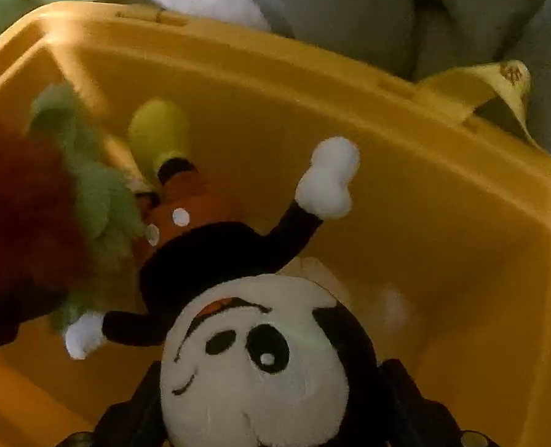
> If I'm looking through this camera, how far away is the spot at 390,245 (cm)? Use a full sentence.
The spot at 390,245 appears at a camera distance of 19.0 cm.
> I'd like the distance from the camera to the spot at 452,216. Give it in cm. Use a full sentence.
The spot at 452,216 is at a depth of 15.2 cm.
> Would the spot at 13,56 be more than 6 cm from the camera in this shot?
Yes
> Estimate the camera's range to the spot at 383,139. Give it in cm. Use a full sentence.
Measured from the camera, the spot at 383,139 is 13.7 cm away.
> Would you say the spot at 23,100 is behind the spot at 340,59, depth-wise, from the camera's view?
Yes
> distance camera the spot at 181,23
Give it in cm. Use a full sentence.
Measured from the camera, the spot at 181,23 is 14.2 cm away.
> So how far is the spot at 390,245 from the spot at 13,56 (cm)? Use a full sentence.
The direct distance between the spot at 390,245 and the spot at 13,56 works out to 22.3 cm.
